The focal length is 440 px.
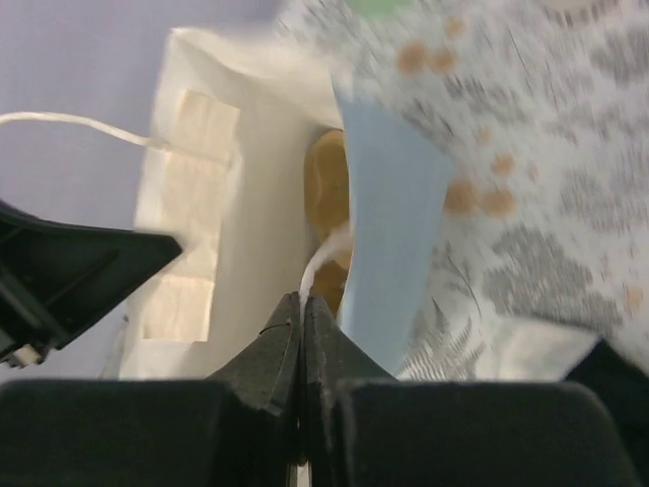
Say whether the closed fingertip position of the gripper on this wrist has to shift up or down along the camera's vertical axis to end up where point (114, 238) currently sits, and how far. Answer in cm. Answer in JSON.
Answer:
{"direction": "up", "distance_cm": 2.3}

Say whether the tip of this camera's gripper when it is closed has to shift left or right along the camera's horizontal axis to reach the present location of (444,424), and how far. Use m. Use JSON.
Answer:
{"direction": "right", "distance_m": 0.016}

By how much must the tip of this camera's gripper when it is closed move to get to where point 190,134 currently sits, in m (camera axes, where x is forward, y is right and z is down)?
(0.106, -0.072, -0.084)

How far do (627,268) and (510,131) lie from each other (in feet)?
0.55

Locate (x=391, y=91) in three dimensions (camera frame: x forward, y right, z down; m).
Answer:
(0.533, 0.081, -0.182)

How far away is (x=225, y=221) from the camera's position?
0.888 feet

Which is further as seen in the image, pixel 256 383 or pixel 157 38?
pixel 157 38

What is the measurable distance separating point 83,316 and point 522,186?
1.308 feet

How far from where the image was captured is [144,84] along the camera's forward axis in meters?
0.60

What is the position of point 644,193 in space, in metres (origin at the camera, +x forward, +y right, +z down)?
(0.386, 0.275, -0.043)

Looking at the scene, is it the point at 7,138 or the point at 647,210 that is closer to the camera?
the point at 647,210

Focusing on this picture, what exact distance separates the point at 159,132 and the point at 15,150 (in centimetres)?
39.6

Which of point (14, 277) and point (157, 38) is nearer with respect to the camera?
point (14, 277)

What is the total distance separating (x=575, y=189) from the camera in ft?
1.36

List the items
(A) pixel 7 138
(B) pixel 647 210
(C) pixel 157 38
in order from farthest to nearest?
(C) pixel 157 38 → (A) pixel 7 138 → (B) pixel 647 210

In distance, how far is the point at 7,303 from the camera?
21.1 cm

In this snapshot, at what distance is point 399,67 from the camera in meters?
0.53

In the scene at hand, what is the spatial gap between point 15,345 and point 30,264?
4.3 cm

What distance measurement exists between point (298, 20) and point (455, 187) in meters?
0.35

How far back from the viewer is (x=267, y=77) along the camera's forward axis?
264 mm

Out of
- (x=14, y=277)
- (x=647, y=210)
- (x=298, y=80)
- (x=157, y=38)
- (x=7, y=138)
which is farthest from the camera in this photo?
(x=157, y=38)

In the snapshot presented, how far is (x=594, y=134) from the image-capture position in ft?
1.35

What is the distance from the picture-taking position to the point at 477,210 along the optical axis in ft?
1.51

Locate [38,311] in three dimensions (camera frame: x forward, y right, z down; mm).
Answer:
(218, -148, 35)

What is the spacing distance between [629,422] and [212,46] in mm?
360

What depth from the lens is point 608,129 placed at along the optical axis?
40.7 cm

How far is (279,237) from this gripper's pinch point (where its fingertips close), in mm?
145
